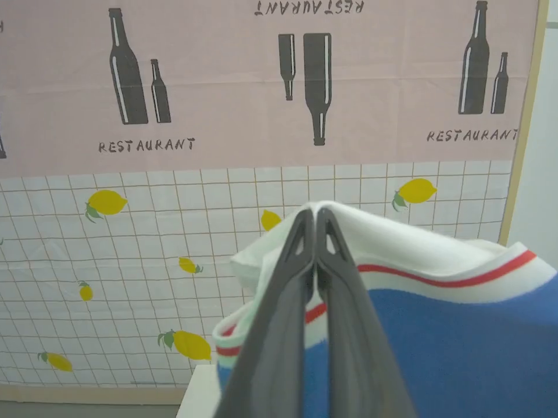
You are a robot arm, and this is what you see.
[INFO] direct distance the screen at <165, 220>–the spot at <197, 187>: 98 mm
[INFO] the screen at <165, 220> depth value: 570 mm
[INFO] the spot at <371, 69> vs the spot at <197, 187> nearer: the spot at <371, 69>
